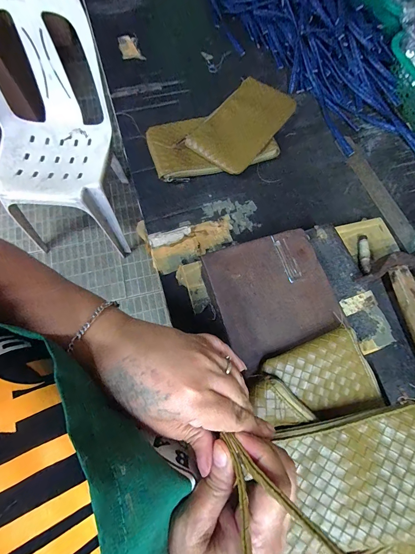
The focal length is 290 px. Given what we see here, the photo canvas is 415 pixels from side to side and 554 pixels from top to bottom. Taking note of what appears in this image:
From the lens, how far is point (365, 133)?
0.516m

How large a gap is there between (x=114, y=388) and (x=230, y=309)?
17.8 cm

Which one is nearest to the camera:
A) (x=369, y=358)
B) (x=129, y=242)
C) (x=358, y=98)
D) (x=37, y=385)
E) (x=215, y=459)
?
(x=37, y=385)

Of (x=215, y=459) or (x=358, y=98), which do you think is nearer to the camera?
(x=215, y=459)

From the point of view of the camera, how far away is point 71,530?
0.141 m

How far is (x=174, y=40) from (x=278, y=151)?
34.8 cm

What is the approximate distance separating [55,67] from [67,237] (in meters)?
0.666

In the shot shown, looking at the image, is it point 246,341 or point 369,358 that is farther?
point 369,358

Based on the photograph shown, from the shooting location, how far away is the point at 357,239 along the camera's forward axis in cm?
41.8

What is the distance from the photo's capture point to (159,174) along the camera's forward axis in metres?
0.468

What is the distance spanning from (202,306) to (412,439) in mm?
252

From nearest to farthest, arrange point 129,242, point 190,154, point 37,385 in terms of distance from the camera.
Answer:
point 37,385
point 190,154
point 129,242

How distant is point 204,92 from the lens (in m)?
0.552

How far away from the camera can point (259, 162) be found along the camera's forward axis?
48.6 centimetres

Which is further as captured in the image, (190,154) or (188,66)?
(188,66)

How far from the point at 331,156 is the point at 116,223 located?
84.9 centimetres

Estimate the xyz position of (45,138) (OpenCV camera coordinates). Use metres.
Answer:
(-0.586, -0.501, 1.058)

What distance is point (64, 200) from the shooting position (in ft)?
3.036

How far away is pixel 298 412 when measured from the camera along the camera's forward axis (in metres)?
0.278

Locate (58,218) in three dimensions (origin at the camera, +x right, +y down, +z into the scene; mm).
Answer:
(-694, -274, 1361)

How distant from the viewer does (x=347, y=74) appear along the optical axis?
20.97 inches

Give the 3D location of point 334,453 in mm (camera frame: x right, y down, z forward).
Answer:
(115, 159, 263)

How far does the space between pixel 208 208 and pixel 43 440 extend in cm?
38.1
